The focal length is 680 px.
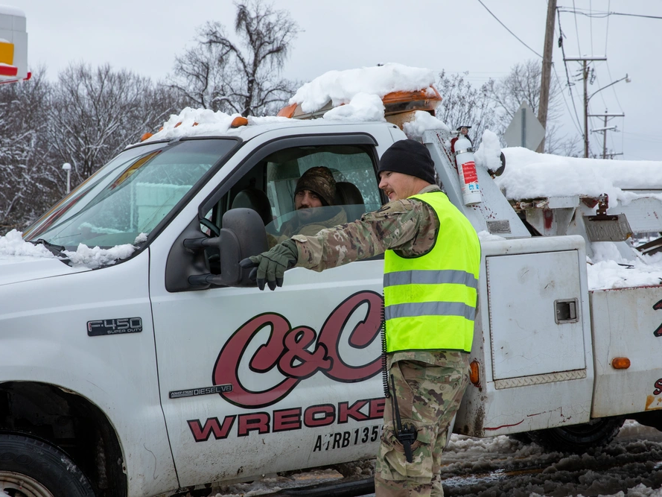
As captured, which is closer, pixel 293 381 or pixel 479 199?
pixel 293 381

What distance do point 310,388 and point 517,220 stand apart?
1.60 metres

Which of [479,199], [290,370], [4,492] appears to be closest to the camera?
[4,492]

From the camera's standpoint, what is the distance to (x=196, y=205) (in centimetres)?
301

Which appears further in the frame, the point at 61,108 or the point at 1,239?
the point at 61,108

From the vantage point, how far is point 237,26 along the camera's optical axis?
2490cm

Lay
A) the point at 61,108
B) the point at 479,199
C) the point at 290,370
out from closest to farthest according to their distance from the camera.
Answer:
the point at 290,370
the point at 479,199
the point at 61,108

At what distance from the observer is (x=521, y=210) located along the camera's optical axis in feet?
13.8

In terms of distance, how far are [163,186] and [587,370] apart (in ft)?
7.65

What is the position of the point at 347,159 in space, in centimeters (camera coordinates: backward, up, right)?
(-355, 46, 9)

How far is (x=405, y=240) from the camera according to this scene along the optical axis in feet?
8.61

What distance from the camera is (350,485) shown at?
12.9ft

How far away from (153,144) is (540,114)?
1221 cm

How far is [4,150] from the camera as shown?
1095 inches

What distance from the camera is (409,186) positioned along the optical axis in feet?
9.32

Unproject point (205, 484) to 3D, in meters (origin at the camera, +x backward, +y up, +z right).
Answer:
(-3.19, -1.10, -0.58)

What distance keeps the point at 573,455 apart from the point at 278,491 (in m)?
2.28

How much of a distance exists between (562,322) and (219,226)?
1.79m

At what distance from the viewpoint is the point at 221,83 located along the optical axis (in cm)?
2494

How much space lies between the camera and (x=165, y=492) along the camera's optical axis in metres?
3.01

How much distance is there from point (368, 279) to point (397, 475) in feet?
3.25

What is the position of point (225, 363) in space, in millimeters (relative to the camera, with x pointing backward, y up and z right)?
(-2998, -505, -463)

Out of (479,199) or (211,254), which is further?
(479,199)
